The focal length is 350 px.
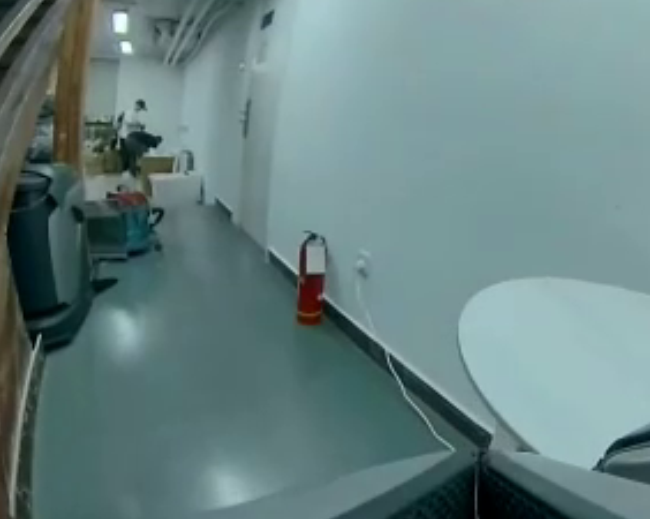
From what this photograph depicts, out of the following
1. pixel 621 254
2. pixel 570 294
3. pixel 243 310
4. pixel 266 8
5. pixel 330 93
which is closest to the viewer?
pixel 570 294

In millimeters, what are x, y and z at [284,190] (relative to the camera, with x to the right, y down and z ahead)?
(-274, -454, 2433)

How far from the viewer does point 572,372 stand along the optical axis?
0.903 ft

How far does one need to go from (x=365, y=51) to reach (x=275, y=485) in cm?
173.7

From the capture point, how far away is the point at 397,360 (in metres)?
1.44

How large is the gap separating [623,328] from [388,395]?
1138mm

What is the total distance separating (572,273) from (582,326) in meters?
0.46

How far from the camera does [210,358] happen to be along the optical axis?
163.8cm

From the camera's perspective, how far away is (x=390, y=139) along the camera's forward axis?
4.512 ft

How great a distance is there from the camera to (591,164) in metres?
0.66

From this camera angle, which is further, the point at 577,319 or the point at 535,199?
the point at 535,199

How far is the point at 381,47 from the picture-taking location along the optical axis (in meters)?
1.42

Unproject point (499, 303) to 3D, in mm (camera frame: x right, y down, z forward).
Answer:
(230, 60, 430)

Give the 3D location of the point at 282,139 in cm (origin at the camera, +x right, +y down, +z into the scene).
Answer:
(-31.1, -79.9, 244.1)

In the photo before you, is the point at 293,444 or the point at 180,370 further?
the point at 180,370

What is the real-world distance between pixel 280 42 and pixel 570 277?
265.3 centimetres

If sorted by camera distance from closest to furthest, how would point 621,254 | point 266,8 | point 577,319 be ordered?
point 577,319 < point 621,254 < point 266,8

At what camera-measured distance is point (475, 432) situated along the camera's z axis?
3.530ft

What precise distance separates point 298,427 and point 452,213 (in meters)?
0.93

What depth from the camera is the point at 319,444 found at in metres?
1.16

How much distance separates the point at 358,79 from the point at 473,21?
2.274 ft

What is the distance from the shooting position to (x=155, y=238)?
115.77 inches

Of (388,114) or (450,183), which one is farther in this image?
(388,114)
